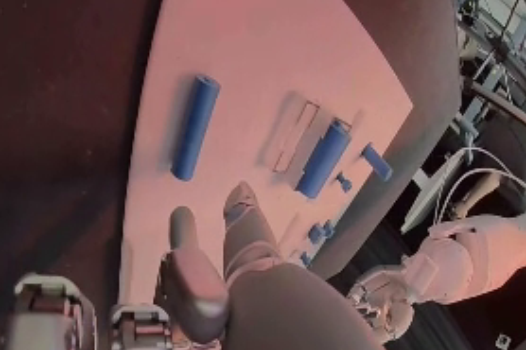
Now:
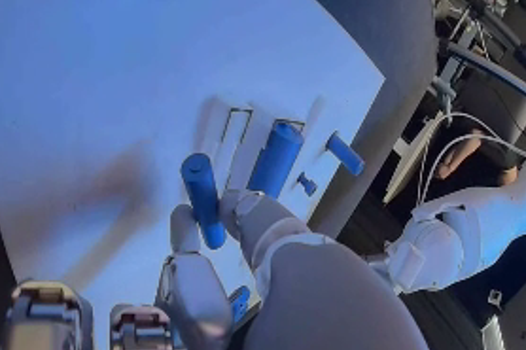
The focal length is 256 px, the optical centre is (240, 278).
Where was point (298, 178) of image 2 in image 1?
[337, 176]
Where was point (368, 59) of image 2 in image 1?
[401, 87]
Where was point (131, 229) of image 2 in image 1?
[218, 176]
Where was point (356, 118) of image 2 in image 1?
[388, 135]
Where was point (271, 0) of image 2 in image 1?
[340, 29]
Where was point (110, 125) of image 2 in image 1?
[229, 87]
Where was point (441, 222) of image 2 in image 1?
[454, 240]
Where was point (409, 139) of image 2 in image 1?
[430, 172]
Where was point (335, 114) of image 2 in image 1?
[372, 127]
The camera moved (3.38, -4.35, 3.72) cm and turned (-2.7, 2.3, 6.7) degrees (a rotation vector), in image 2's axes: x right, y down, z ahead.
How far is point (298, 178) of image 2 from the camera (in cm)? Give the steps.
Match in image 1: (337, 176)
Lens distortion: too large to triangulate
Estimated depth ≈ 25.6 cm
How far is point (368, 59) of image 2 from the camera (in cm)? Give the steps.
Match in image 1: (401, 87)
Lens distortion: too large to triangulate
Estimated depth ≈ 21.2 cm
